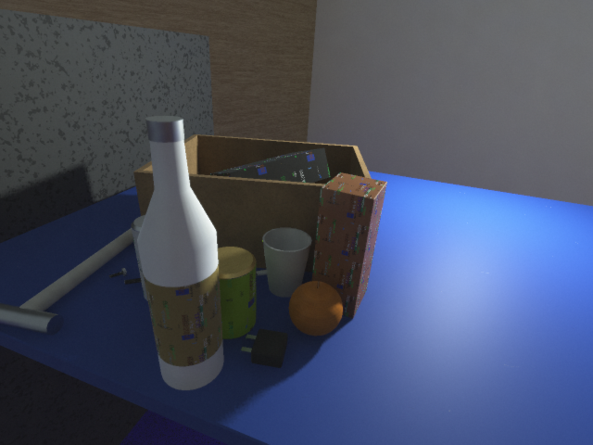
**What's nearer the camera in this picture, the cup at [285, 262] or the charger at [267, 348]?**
charger

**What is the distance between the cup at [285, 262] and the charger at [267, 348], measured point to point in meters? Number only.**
0.131

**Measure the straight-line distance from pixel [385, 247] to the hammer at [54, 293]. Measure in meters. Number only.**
0.596

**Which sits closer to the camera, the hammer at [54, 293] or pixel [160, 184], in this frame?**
pixel [160, 184]

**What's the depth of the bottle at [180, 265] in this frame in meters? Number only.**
0.309

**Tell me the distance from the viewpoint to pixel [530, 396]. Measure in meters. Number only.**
0.405

